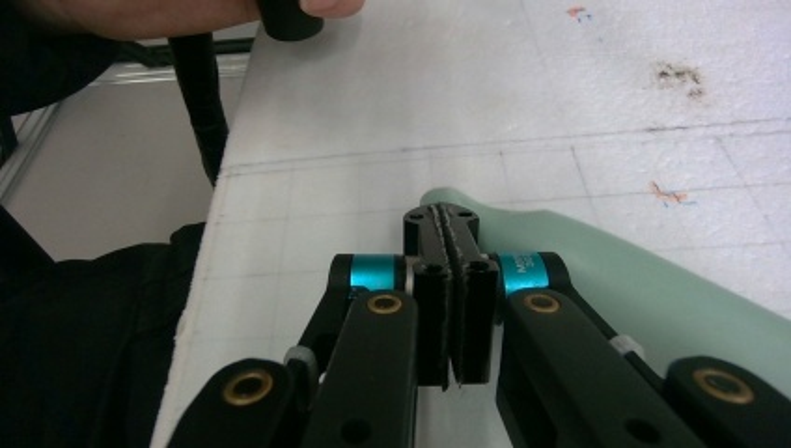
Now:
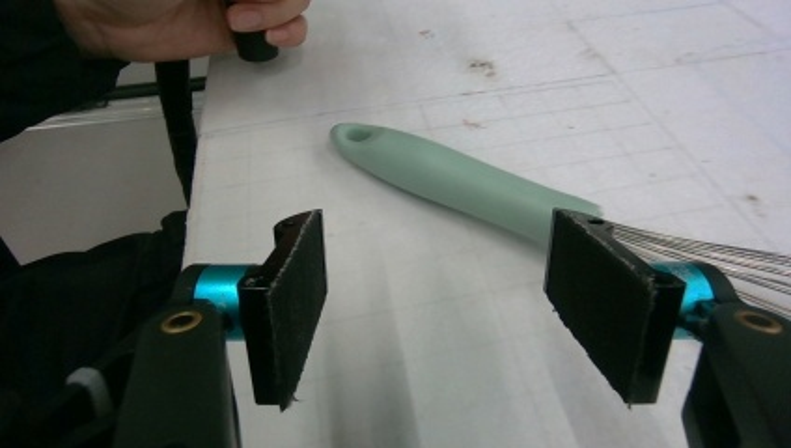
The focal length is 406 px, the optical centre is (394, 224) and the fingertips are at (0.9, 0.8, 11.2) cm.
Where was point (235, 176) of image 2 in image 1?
[263, 255]
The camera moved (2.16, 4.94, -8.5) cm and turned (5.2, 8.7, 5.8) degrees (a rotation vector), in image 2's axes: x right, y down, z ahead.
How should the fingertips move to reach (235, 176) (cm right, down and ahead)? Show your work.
In image 1: (263, 255)
Lens distortion: small
Corrected for the turn = (263, 255) rotated by (-5.2, -8.7, -5.8) degrees = (195, 313)
Parallax in y = 313 - 176 = 137 px
Pixels from centre = 313 - 224 = 89 px
Depth = (focal length * move down - pixels from centre * move ahead) / parallax = (406 * 4.94 - 89 * (-8.5)) / 137 = (2005.64 - (-756.5)) / 137 = 2762.14 / 137 = 20.2 cm
Right of the camera = (x - centre x) * depth / focal length = (235 - 394) * 20.2 / 406 = -7.9 cm
Down from the camera = (y - centre y) * depth / focal length = (176 - 224) * 20.2 / 406 = -2.4 cm
From the fingertips = (right, down, depth) - fingertips = (-7.9, -2.4, 20.2) - (0.9, 0.8, 11.2) = (-8.8, -3.2, 9.0) cm
Between the fingers? no
